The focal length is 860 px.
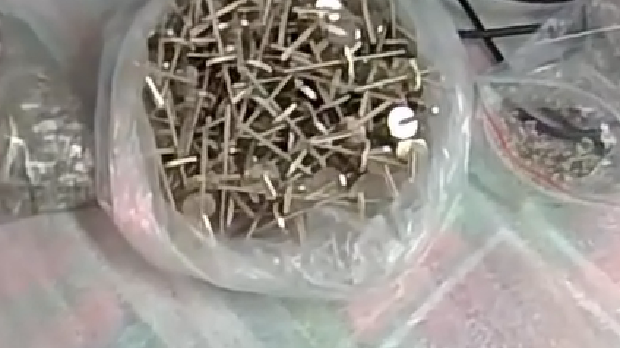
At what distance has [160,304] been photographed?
381mm

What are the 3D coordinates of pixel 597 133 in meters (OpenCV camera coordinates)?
(0.141, -0.020, 0.420)

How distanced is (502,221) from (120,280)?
17.5cm

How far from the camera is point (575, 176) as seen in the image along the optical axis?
41.3cm

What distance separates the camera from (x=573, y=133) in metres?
0.422

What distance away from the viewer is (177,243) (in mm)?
367

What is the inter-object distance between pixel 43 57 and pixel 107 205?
0.085 meters

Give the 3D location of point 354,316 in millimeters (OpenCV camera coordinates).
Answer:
(20, 61, 381)

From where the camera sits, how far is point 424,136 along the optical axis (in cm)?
39.5

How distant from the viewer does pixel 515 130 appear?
423 mm

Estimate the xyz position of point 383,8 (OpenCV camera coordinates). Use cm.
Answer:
(3.8, -8.5, 43.7)

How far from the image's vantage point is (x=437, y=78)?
39.9 cm

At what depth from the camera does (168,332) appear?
0.375 meters

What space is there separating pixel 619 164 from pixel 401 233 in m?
0.125

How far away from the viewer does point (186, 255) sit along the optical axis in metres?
0.365
